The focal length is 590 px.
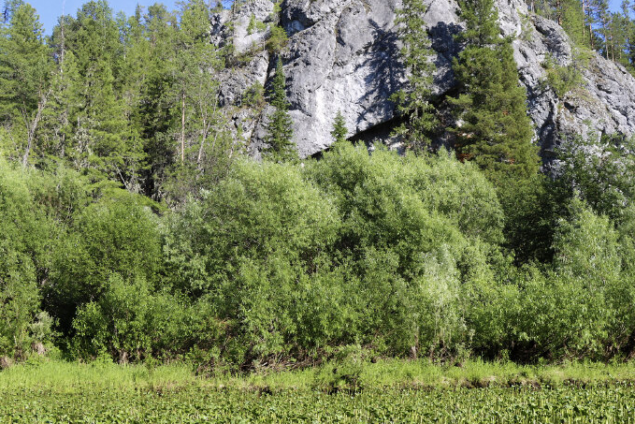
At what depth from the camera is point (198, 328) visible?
124ft

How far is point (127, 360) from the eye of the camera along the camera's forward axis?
3862 centimetres

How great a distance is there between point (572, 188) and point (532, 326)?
2049cm

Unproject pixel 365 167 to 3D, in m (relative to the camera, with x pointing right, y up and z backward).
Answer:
(4.05, 3.79, -49.14)

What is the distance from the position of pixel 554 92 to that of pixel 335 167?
132ft

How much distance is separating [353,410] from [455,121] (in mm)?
56904

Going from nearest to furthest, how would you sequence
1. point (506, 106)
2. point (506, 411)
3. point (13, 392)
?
point (506, 411) < point (13, 392) < point (506, 106)

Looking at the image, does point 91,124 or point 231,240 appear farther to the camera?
point 91,124

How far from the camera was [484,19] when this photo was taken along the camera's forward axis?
74244mm

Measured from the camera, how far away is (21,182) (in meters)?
46.0

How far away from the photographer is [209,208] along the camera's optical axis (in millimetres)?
44163

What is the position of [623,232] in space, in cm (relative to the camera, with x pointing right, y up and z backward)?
(2335, -160, -4316)

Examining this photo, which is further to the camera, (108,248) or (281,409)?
(108,248)

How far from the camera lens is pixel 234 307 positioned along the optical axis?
38.2 meters

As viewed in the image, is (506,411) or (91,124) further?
(91,124)

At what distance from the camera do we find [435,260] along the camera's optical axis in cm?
3885

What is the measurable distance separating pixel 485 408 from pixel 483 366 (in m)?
11.0

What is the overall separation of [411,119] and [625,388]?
168ft

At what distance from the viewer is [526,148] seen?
6237 cm

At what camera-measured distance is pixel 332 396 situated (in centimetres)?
2934

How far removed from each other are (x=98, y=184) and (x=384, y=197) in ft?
94.7

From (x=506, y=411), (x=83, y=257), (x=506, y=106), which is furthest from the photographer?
(x=506, y=106)

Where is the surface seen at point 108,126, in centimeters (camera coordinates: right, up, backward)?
(-2313, 954, -6725)
